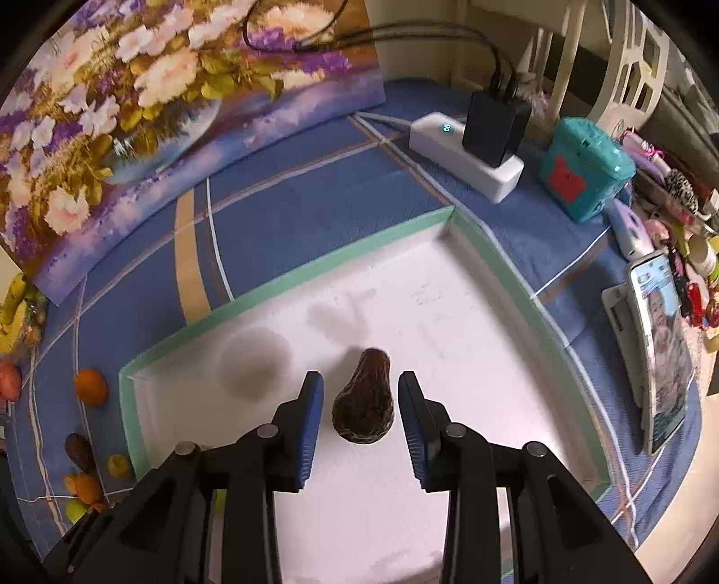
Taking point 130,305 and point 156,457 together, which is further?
point 130,305

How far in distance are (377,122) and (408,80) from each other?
0.182 meters

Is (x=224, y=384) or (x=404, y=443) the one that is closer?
(x=404, y=443)

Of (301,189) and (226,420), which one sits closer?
(226,420)

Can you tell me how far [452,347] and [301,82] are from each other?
12.43 inches

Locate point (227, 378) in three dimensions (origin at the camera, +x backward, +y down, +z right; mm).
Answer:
(-174, 49, -92)

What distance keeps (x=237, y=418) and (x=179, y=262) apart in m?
0.154

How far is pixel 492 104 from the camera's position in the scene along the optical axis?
0.145 m

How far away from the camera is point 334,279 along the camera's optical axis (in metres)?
0.189

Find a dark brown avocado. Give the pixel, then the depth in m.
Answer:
(364, 404), 0.133 m

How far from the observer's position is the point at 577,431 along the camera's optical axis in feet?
0.416

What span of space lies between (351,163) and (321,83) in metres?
0.126

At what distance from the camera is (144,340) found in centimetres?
19.0

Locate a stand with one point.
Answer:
(661, 351)

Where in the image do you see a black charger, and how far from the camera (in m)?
(496,127), 0.161 m

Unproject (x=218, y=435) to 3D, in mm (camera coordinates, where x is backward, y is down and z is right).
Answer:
(-158, 88, -97)

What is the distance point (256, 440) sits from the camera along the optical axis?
0.073 m

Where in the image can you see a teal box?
[584, 169]

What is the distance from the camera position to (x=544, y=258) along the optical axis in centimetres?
18.8

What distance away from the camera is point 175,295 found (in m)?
0.201

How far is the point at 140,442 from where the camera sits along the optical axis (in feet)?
0.461
